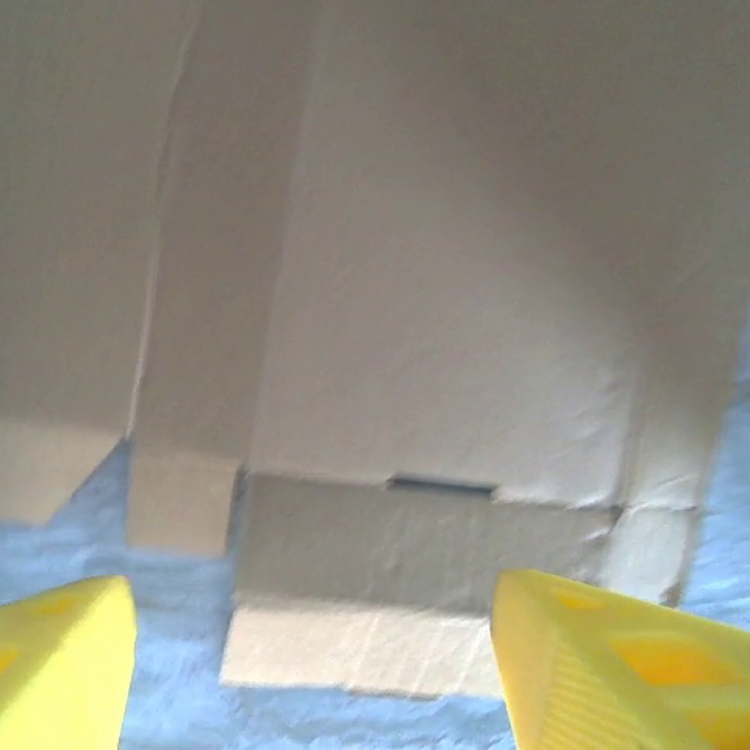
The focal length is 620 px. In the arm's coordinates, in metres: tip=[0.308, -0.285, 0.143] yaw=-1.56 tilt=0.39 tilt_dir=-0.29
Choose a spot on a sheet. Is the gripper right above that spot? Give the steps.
Sheet: at (417, 235)
Going straight down, the gripper lands at: (266, 450)
Offset right in the picture ≈ 0.054 m
Offset up in the picture ≈ 0.074 m
Picture right, in the arm's axes = (cos(yaw), sin(yaw)) = (cos(-1.56), sin(-1.56)) = (0.011, -1.000)
Picture up, in the arm's axes = (-sin(yaw), cos(yaw)) = (1.000, 0.011)
Move = offset right · picture right + offset up · picture up = 0.054 · (0.011, -1.000) + 0.074 · (1.000, 0.011) = (0.075, -0.053) m
Goal = tip + move = (0.308, -0.285) + (0.075, -0.053) = (0.383, -0.338) m
Length of the move = √(0.075² + (-0.053)²) = 0.092 m
Lined up (within 0.02 m)? 0.092 ≥ 0.02, so no
